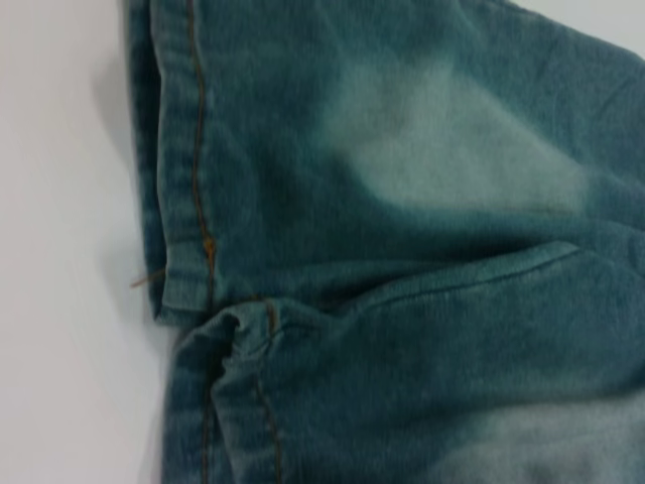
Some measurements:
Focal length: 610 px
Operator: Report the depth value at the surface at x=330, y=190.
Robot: 10.0 inches.
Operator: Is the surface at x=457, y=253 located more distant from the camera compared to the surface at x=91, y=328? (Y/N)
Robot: Y.
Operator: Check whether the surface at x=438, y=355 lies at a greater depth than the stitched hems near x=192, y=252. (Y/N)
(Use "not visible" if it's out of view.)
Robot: Y.
